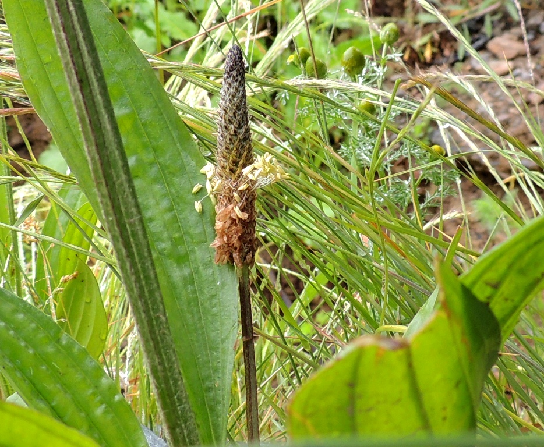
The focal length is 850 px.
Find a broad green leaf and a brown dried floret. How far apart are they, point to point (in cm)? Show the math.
Broad green leaf: at (406, 376), depth ~ 12.2 cm
Brown dried floret: at (232, 167), depth ~ 18.2 cm
Offset in the image plane ~ 4.4 cm
Depth offset = 18.2 - 12.2 = 6.0 cm
Straight-line distance = sqrt(offset in the image plane**2 + depth offset**2) = sqrt(4.4**2 + 6.0**2) = 7.4 cm
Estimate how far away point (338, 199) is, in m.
0.21
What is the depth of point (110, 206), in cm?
15.2
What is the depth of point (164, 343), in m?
0.16
